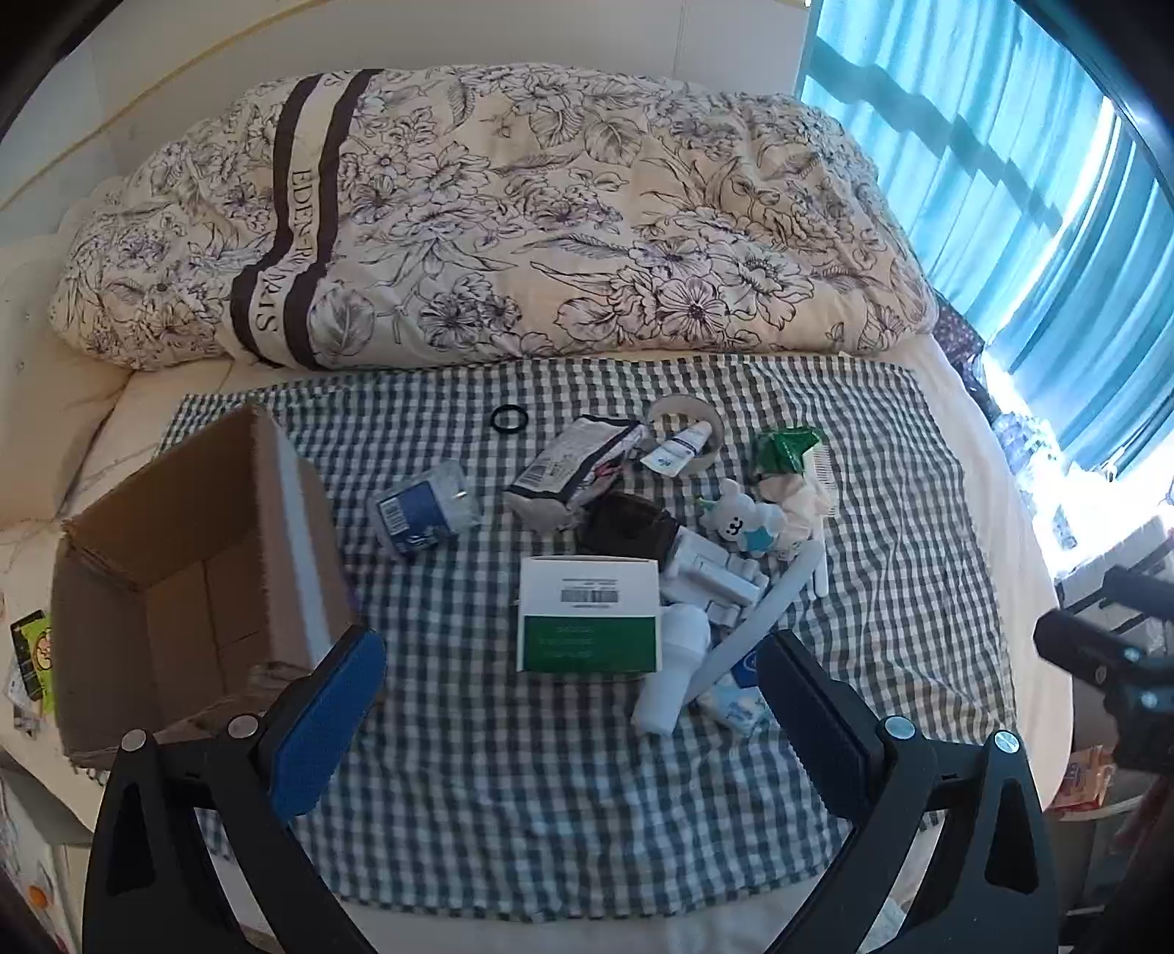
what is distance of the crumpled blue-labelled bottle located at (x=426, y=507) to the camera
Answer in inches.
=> Approximately 13.4 inches.
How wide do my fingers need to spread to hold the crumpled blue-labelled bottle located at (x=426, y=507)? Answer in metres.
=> Approximately 0.056 metres.
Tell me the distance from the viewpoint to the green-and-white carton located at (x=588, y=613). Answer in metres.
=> Approximately 0.269 metres.
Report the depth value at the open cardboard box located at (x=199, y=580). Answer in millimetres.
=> Approximately 334 millimetres.
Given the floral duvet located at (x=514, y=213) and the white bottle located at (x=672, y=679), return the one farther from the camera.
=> The floral duvet.
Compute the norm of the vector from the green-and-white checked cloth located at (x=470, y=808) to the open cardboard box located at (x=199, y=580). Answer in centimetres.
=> Approximately 33.8 centimetres.
